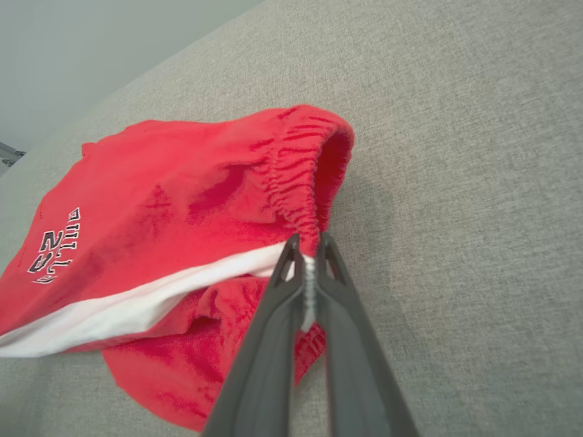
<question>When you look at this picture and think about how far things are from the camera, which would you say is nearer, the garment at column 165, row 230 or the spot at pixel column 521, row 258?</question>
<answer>The spot at pixel column 521, row 258</answer>
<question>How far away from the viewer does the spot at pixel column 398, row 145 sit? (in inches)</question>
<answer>6 in</answer>
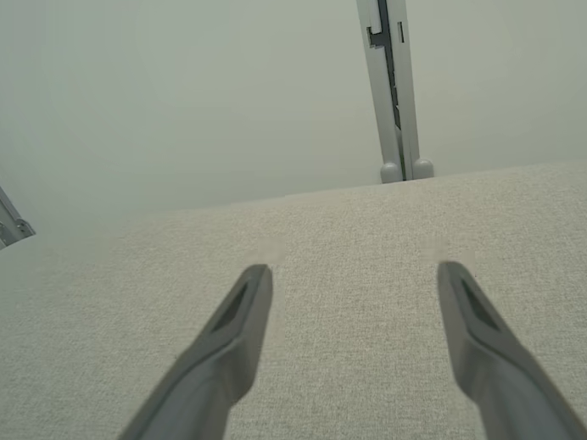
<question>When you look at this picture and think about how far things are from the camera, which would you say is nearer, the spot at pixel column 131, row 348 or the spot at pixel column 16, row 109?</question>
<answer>The spot at pixel column 131, row 348</answer>
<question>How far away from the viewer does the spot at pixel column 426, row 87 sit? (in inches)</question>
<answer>31 in</answer>
